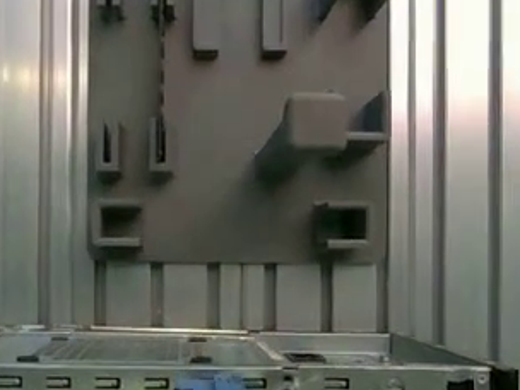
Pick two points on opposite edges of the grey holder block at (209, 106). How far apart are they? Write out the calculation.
Physical span ≈ 19.9 cm
Endpoints: (89, 106), (387, 106)
Span in pixels = 387 − 89 = 298 px
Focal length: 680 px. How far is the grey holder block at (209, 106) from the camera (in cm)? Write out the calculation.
Distance from the camera = focal length × physical span ÷ span in pixels = 680 × 19.9 ÷ 298 = 45.4 cm
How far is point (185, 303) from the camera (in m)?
0.473
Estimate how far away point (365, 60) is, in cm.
47.0
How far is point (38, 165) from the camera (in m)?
0.475
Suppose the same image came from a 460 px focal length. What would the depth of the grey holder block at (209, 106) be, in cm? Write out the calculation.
Distance from the camera = focal length × physical span ÷ span in pixels = 460 × 19.9 ÷ 298 = 30.7 cm
